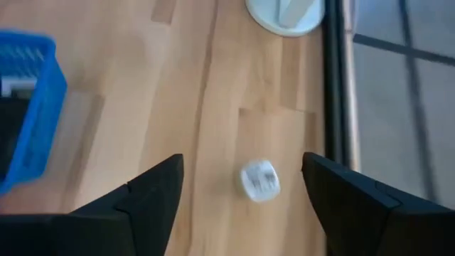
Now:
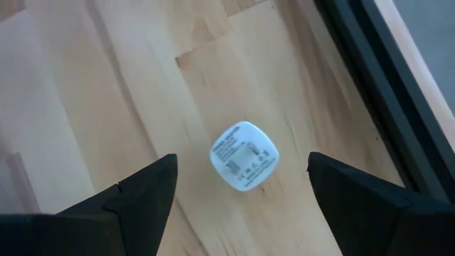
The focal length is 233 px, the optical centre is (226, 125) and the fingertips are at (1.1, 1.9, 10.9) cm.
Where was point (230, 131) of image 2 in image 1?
[258, 163]
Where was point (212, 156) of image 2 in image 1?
[242, 173]
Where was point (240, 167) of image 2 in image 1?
[260, 184]
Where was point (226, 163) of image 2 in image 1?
[252, 179]
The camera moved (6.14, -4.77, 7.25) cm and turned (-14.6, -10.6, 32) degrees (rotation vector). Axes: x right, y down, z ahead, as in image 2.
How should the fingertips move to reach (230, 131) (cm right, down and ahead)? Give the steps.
Match in image 1: (258, 163)
Lens distortion: small
Corrected for the turn = (258, 163) rotated by (14.6, 10.6, -32) degrees = (301, 70)
Shift in x = 301 - 230 = 71 px
Pixels from centre = 301 - 226 = 75 px
Depth = (focal length · move right - pixels from centre · move ahead) / shift = (233 · 6.14 - 75 · 7.25) / 71 = (1430.62 - 543.75) / 71 = 886.87 / 71 = 12.5 cm
Right of the camera = (x - centre x) · depth / focal length = (230 - 226) · 12.5 / 233 = 0.2 cm
Down from the camera = (y - centre y) · depth / focal length = (131 - 125) · 12.5 / 233 = 0.3 cm
From the fingertips = (right, down, depth) - fingertips = (0.2, 0.3, 12.5) - (1.1, 1.9, 10.9) = (-0.9, -1.6, 1.6) cm
Would closing now pinch that exact spot? no
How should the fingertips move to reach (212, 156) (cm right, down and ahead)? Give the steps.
Match in image 1: (242, 173)
Lens distortion: small
Corrected for the turn = (242, 173) rotated by (14.6, 10.6, -32) degrees = (291, 88)
Shift in x = 291 - 212 = 79 px
Pixels from centre = 291 - 226 = 65 px
Depth = (focal length · move right - pixels from centre · move ahead) / shift = (233 · 6.14 - 65 · 7.25) / 79 = (1430.62 - 471.25) / 79 = 959.37 / 79 = 12.1 cm
Right of the camera = (x - centre x) · depth / focal length = (212 - 226) · 12.1 / 233 = -0.7 cm
Down from the camera = (y - centre y) · depth / focal length = (156 - 125) · 12.1 / 233 = 1.6 cm
From the fingertips = (right, down, depth) - fingertips = (-0.7, 1.6, 12.1) - (1.1, 1.9, 10.9) = (-1.8, -0.3, 1.2) cm
Would closing now pinch that exact spot? maybe
